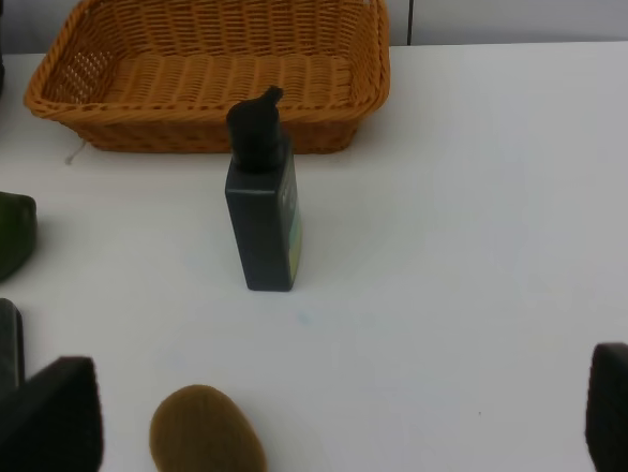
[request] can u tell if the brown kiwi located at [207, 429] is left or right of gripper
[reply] Left
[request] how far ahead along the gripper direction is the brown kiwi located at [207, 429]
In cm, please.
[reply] Approximately 18.7 cm
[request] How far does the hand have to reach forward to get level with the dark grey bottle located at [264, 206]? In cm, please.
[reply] Approximately 26.2 cm
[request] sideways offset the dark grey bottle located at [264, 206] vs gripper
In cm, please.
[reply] 3.7 cm to the left
